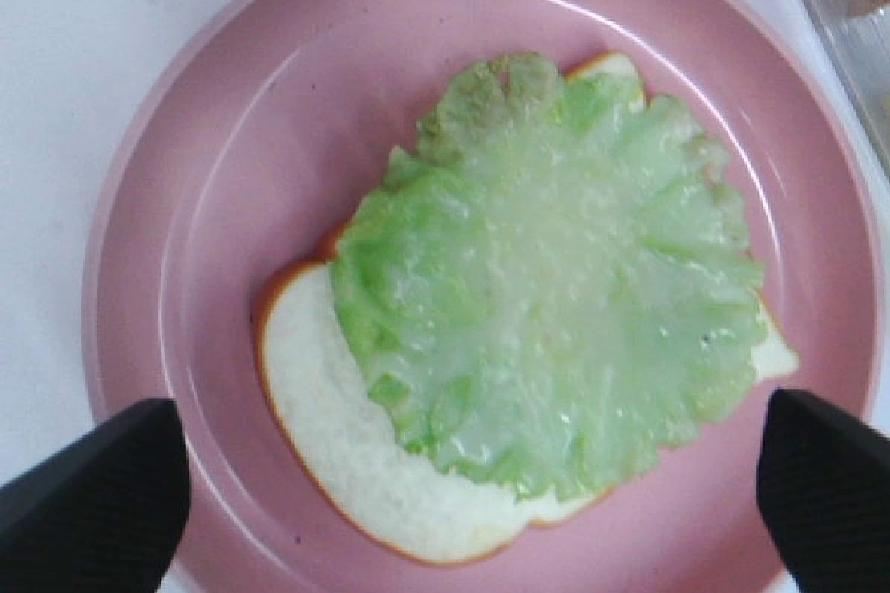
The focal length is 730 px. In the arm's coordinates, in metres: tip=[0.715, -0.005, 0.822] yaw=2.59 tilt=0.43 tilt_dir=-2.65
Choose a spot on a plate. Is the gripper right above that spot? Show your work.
Plate: pixel (270, 125)
Where the gripper would land: (412, 382)
Offset right in the image ≈ -0.035 m
Offset up in the image ≈ 0.064 m
Image right, in the arm's axes = (cos(yaw), sin(yaw)) = (cos(2.59), sin(2.59)) = (-0.852, 0.524)
Image up, in the arm's axes = (-sin(yaw), cos(yaw)) = (-0.524, -0.852)
Move = offset right · image right + offset up · image up = -0.035 · (-0.852, 0.524) + 0.064 · (-0.524, -0.852) = (-0.004, -0.073) m
New position = tip + move = (0.715, -0.005) + (-0.004, -0.073) = (0.711, -0.078) m
Length of the move = √((-0.004)² + (-0.073)²) = 0.073 m
Lined up (within 0.02 m)? 0.073 ≥ 0.02, so no
